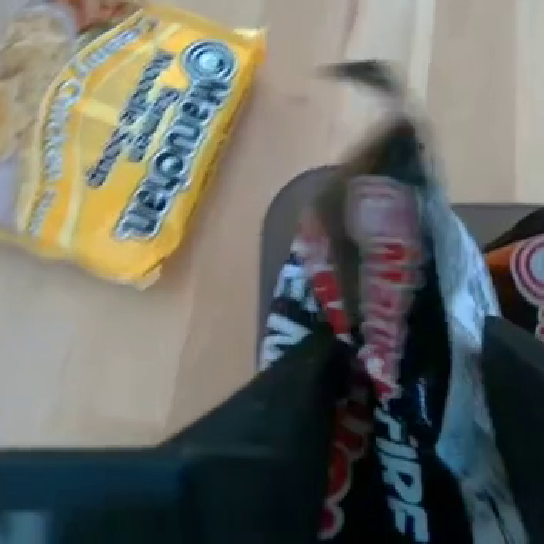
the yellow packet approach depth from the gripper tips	108 mm
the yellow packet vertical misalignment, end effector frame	Up by 26 mm
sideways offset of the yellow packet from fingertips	Left by 124 mm
